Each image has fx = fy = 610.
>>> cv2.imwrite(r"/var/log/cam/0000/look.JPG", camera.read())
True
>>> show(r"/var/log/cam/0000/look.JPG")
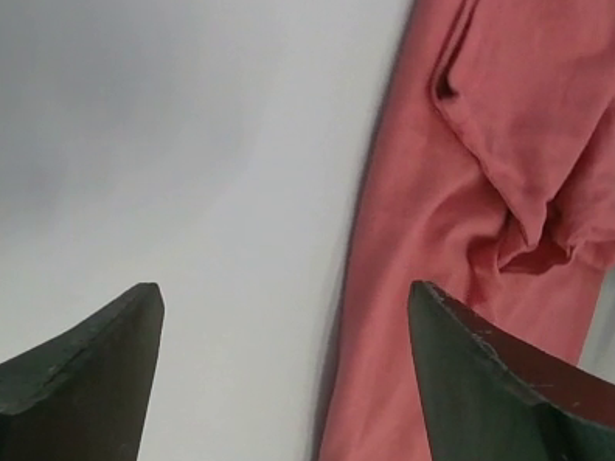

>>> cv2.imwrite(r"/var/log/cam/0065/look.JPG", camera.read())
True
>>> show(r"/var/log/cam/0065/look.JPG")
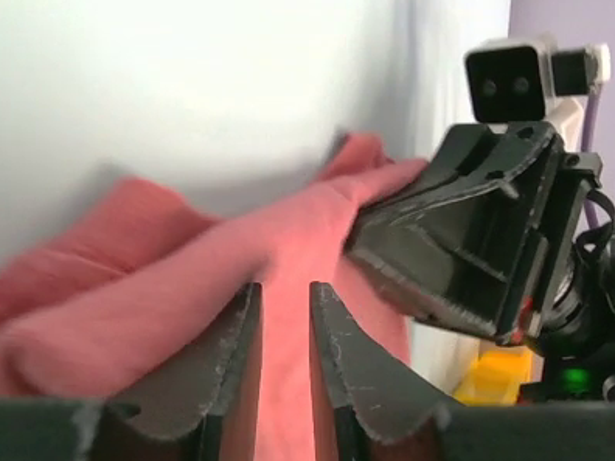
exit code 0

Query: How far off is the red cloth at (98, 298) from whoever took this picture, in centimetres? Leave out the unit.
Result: 12.6
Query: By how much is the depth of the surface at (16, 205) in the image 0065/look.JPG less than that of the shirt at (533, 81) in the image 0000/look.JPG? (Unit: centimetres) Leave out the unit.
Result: 16.7
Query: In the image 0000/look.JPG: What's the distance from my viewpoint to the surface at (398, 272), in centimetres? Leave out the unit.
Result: 25.2
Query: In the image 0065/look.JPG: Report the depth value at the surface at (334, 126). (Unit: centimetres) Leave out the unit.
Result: 25.3
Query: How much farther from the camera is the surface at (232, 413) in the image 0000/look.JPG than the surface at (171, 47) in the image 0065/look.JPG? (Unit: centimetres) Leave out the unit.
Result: 7.9
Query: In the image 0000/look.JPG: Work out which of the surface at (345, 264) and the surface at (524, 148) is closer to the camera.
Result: surface at (345, 264)
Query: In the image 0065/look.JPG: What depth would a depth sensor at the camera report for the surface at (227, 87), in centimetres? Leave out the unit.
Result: 17.7
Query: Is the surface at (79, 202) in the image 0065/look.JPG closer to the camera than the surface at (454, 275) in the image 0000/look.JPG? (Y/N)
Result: Y
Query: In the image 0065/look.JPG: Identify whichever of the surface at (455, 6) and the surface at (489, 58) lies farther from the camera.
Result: surface at (455, 6)
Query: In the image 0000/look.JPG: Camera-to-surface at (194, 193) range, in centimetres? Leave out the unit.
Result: 18.5
